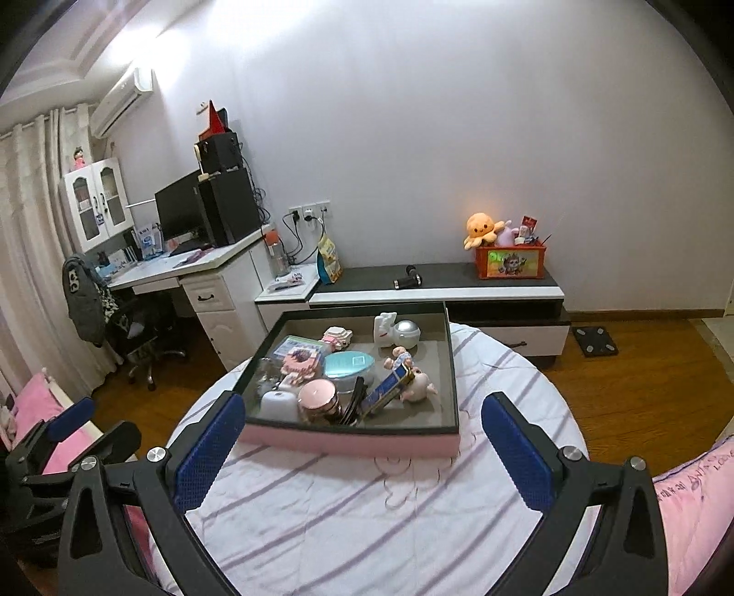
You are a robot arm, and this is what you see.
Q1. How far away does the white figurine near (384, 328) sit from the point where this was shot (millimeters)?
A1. 411 millimeters

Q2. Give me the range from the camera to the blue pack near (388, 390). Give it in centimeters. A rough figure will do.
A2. 32 centimeters

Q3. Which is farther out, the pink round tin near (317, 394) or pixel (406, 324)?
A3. pixel (406, 324)

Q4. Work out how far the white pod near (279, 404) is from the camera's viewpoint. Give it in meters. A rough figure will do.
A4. 0.31 meters

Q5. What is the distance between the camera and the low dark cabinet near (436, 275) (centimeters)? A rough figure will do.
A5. 130 centimeters

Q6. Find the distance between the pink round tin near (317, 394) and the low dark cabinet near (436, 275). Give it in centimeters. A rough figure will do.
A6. 111 centimeters

